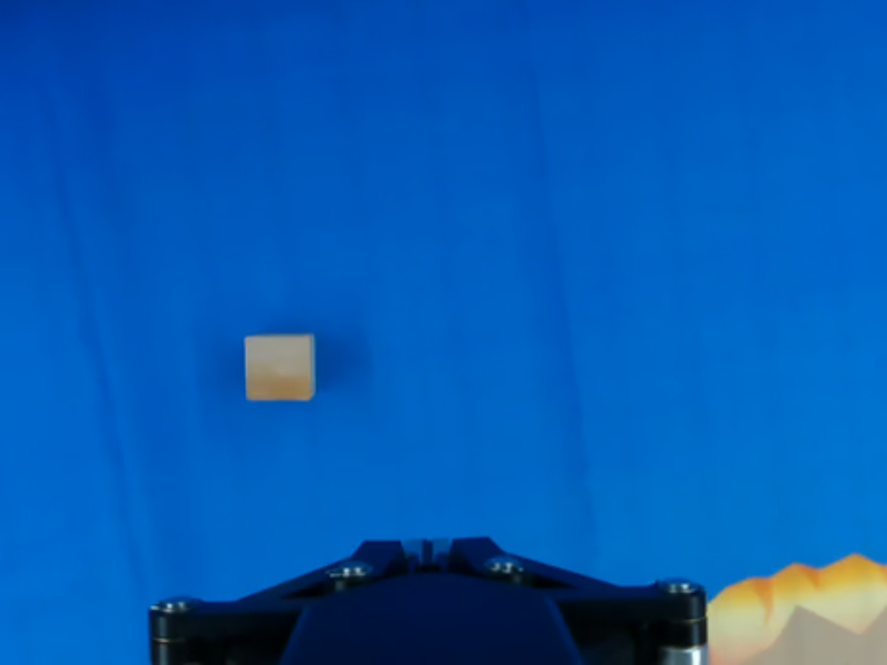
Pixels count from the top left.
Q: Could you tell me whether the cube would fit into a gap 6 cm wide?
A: yes
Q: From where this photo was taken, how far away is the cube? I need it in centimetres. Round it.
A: 41
